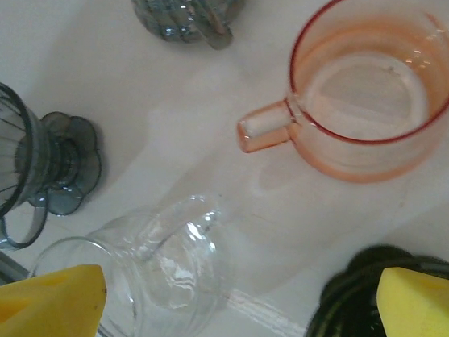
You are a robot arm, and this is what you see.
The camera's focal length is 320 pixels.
the orange pitcher at (376,89) lateral offset from jaws - Right: 9 cm
the orange pitcher at (376,89) forward distance from tips along the gripper's axis - 16 cm
